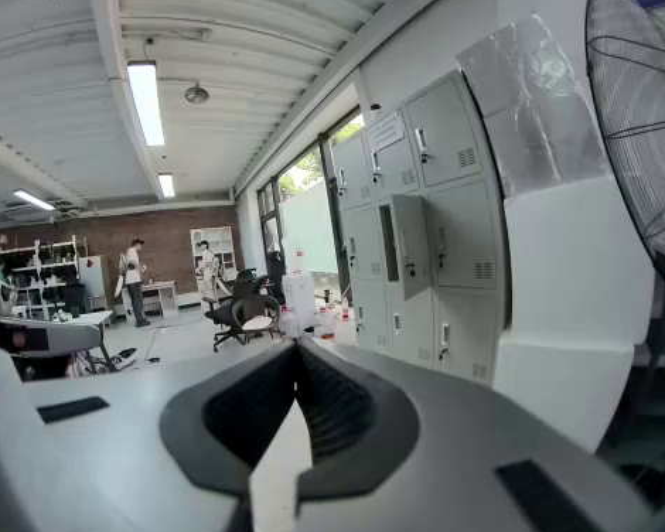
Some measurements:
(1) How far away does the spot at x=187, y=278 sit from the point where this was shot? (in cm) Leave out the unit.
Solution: 433
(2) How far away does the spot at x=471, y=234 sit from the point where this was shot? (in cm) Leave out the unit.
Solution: 79
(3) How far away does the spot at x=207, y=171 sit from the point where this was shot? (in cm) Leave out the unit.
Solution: 339
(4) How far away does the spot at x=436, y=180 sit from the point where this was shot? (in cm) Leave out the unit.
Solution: 85
